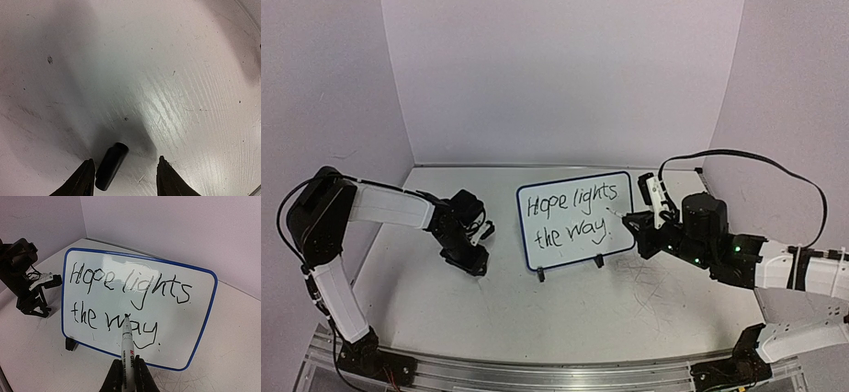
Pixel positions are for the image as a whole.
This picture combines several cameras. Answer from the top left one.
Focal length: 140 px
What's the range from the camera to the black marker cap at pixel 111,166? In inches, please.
3.5
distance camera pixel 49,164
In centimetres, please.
9.1
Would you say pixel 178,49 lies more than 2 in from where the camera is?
yes
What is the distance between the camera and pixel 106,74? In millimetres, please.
84
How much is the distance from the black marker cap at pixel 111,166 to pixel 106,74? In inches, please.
2.5
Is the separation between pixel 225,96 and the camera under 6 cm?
no
